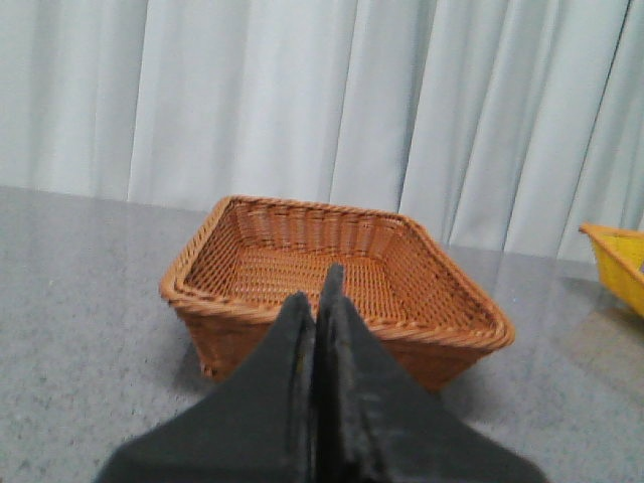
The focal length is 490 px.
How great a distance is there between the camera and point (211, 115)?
29.98 inches

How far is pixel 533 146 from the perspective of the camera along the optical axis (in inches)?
31.57

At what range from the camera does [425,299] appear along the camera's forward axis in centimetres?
45.6

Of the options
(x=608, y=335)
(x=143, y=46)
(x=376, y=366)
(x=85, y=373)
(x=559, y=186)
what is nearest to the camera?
(x=376, y=366)

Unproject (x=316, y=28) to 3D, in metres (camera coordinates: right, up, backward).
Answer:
(-0.010, 0.282, -0.733)

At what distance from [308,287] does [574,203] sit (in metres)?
0.543

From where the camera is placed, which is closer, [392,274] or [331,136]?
[392,274]

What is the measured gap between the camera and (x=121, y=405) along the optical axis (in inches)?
11.91

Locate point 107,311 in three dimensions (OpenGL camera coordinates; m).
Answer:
(-0.182, -0.078, -0.418)

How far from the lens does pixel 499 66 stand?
0.755 meters

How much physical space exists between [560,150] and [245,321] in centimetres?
67.8

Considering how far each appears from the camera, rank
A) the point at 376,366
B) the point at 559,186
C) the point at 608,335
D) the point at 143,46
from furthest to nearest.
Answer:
the point at 559,186
the point at 143,46
the point at 608,335
the point at 376,366

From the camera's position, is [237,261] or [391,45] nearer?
[237,261]

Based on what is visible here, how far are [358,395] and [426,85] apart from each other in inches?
28.74

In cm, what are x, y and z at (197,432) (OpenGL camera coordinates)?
(-1.5, -2.6, -6.1)

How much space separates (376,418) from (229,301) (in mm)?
248

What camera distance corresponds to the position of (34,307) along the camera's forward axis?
408mm

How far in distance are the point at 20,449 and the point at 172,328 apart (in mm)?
156

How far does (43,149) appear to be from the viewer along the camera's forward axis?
766mm

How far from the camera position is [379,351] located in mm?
91

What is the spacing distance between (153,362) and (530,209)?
67.0 cm

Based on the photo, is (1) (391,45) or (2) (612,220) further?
(2) (612,220)

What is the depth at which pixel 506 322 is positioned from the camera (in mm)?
345
